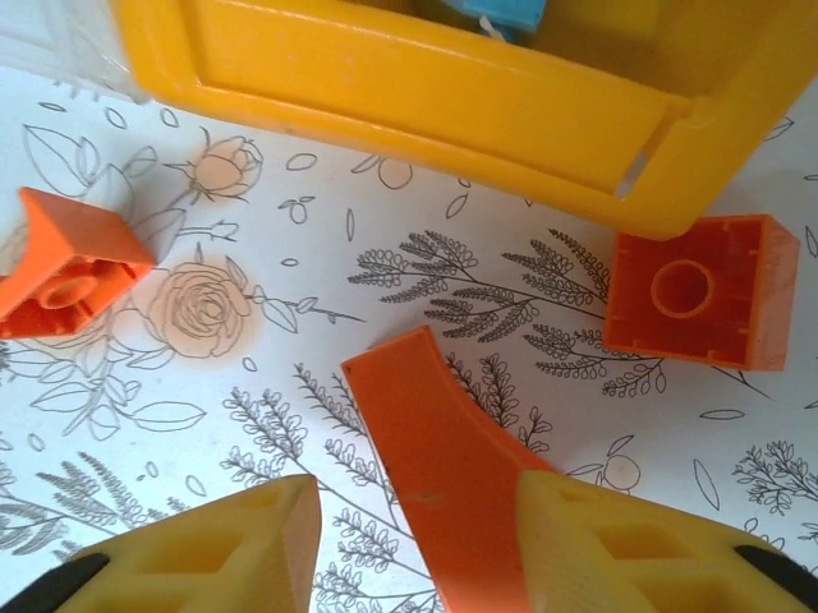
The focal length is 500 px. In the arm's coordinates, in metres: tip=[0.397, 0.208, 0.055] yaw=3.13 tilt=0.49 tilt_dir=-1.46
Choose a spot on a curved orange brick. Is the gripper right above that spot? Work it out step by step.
Curved orange brick: pixel (435, 460)
Spot straight below the gripper: (419, 493)
Gap right in the picture ~ 0.003 m
Gap up in the picture ~ 0.006 m
Picture right, in the arm's axes = (cos(yaw), sin(yaw)) = (cos(3.13), sin(3.13)) = (-1.000, 0.012)
Picture up, in the arm's axes = (-sin(yaw), cos(yaw)) = (-0.012, -1.000)
Move = gap right * picture right + gap up * picture up = 0.003 * (-1.000, 0.012) + 0.006 * (-0.012, -1.000) = (-0.003, -0.006) m
Target = tip + move = (0.397, 0.208) + (-0.003, -0.006) = (0.394, 0.202) m
Distance to move = sqrt((-0.003)**2 + (-0.006)**2) = 0.007 m
Lined up (within 0.02 m)? 0.007 < 0.02, so yes
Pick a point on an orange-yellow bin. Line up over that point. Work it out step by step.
Orange-yellow bin: pixel (422, 77)
Spot straight below the gripper: (419, 493)
Gap right in the picture ~ 0.002 m
Gap up in the picture ~ 0.078 m
Picture right, in the arm's axes = (cos(yaw), sin(yaw)) = (cos(3.13), sin(3.13)) = (-1.000, 0.012)
Picture up, in the arm's axes = (-sin(yaw), cos(yaw)) = (-0.012, -1.000)
Move = gap right * picture right + gap up * picture up = 0.002 * (-1.000, 0.012) + 0.078 * (-0.012, -1.000) = (-0.003, -0.078) m
Target = tip + move = (0.397, 0.208) + (-0.003, -0.078) = (0.394, 0.130) m
Distance to move = sqrt((-0.003)**2 + (-0.078)**2) = 0.078 m
Lined up before moving (within 0.02 m)? 0.078 >= 0.02, so no
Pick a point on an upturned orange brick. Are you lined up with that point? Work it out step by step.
Upturned orange brick: pixel (697, 294)
Spot straight below the gripper: (419, 493)
Gap right in the picture ~ 0.061 m
Gap up in the picture ~ 0.039 m
Picture right, in the arm's axes = (cos(yaw), sin(yaw)) = (cos(3.13), sin(3.13)) = (-1.000, 0.012)
Picture up, in the arm's axes = (-sin(yaw), cos(yaw)) = (-0.012, -1.000)
Move = gap right * picture right + gap up * picture up = 0.061 * (-1.000, 0.012) + 0.039 * (-0.012, -1.000) = (-0.061, -0.038) m
Target = tip + move = (0.397, 0.208) + (-0.061, -0.038) = (0.336, 0.170) m
Distance to move = sqrt((-0.061)**2 + (-0.038)**2) = 0.072 m
Lined up (within 0.02 m)? 0.072 >= 0.02, so no
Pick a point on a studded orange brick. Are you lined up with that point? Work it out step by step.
Studded orange brick: pixel (64, 262)
Spot straight below the gripper: (419, 493)
Gap right in the picture ~ -0.077 m
Gap up in the picture ~ 0.047 m
Picture right, in the arm's axes = (cos(yaw), sin(yaw)) = (cos(3.13), sin(3.13)) = (-1.000, 0.012)
Picture up, in the arm's axes = (-sin(yaw), cos(yaw)) = (-0.012, -1.000)
Move = gap right * picture right + gap up * picture up = -0.077 * (-1.000, 0.012) + 0.047 * (-0.012, -1.000) = (0.076, -0.048) m
Target = tip + move = (0.397, 0.208) + (0.076, -0.048) = (0.473, 0.160) m
Distance to move = sqrt(0.076**2 + (-0.048)**2) = 0.090 m
Lined up (within 0.02 m)? 0.090 >= 0.02, so no
